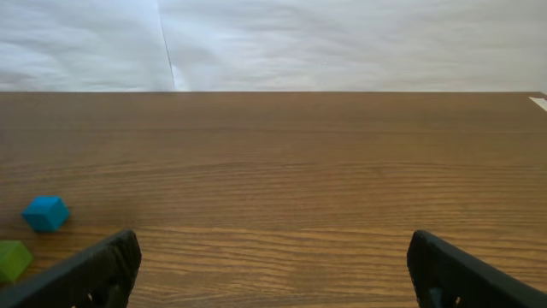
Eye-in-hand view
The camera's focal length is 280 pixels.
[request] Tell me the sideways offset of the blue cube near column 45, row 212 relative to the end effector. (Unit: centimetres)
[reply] left by 24.4 centimetres
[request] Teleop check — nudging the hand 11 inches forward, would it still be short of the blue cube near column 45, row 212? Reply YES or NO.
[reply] NO
